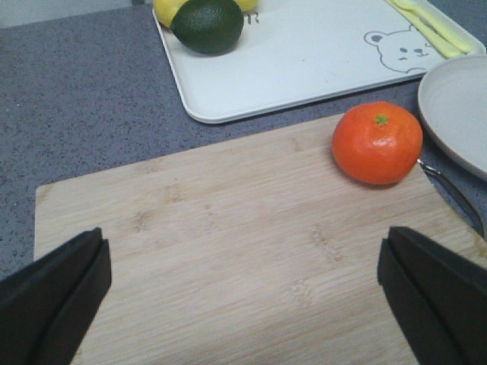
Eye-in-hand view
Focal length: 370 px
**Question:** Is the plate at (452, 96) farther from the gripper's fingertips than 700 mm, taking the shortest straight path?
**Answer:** no

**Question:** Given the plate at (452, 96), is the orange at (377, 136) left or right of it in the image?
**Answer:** left

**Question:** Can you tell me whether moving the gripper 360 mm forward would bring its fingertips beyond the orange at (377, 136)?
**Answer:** yes

